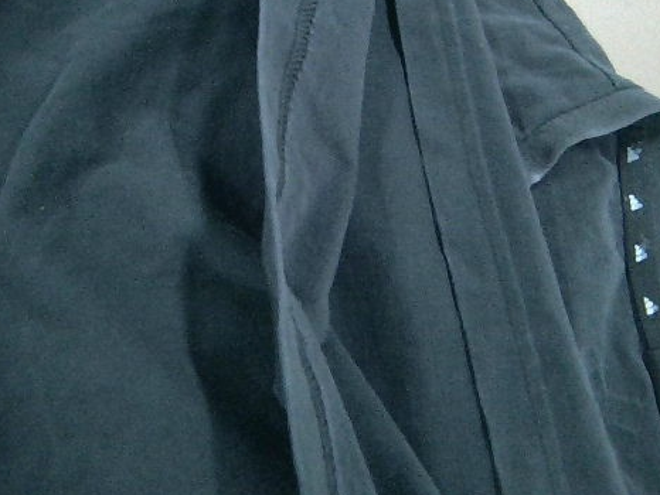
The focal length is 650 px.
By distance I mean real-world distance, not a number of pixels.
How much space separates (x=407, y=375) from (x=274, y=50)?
0.379 ft

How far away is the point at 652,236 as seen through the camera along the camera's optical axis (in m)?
0.236

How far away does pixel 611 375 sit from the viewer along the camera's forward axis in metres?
0.225

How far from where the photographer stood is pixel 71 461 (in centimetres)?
18.2

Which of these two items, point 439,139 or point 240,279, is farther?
point 439,139

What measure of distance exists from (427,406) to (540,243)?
7.0 cm

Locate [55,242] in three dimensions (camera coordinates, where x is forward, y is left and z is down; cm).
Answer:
(19.7, 8.2, -0.2)

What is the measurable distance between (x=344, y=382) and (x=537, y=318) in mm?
71

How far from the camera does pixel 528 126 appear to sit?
0.240 metres

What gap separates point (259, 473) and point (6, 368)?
0.077 m

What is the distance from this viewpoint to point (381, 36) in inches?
9.63

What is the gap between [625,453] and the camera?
22.0cm

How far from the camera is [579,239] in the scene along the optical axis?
233 mm

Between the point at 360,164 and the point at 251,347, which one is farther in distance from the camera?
the point at 360,164

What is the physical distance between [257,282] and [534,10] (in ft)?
0.517

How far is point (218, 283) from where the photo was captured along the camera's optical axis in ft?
0.661

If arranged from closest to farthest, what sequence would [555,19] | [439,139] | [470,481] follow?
[470,481] < [439,139] < [555,19]

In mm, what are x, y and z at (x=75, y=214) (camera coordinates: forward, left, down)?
(200, 78, -10)

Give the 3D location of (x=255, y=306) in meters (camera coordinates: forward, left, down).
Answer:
(0.203, 0.023, 0.018)

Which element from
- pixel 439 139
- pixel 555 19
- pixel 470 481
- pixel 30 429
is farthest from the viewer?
pixel 555 19

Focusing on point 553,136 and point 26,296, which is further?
point 553,136

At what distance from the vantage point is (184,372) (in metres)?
0.194
